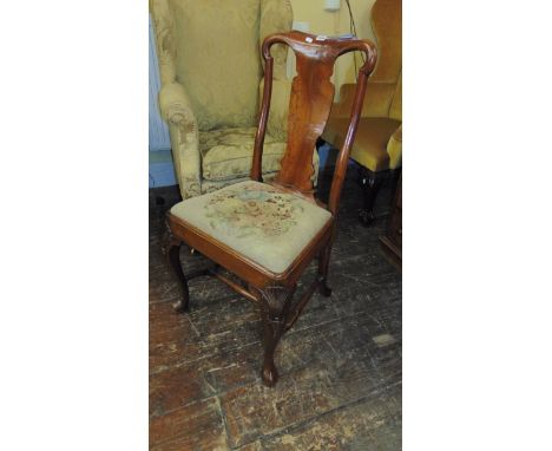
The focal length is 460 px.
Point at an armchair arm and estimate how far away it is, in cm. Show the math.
Pixel: (182, 137)
Edge pixels: (171, 83), (194, 195)
Apparent span = √((194 - 171)² + (195 - 83)²) = 114 px
True span ≈ 43.7 cm
Distance from the camera = focal length × true span / apparent span = 460 × 43.7 / 114 = 176.3 cm
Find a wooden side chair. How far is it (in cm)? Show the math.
Pixel: (280, 204)
Edge pixels: (262, 378), (329, 38)
Apparent span = √((329 - 262)² + (378 - 38)²) = 347 px
True span ≈ 108.5 cm
Distance from the camera = focal length × true span / apparent span = 460 × 108.5 / 347 = 143.8 cm
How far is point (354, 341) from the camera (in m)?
1.645
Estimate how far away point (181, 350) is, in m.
1.578
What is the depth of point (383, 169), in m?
2.136
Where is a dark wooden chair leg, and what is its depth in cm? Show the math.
Pixel: (273, 327)
Edge pixels: (268, 386), (277, 287)
Apparent span = √((277 - 268)² + (386 - 287)²) = 99 px
True span ≈ 28.6 cm
Distance from the camera = focal length × true span / apparent span = 460 × 28.6 / 99 = 132.9 cm
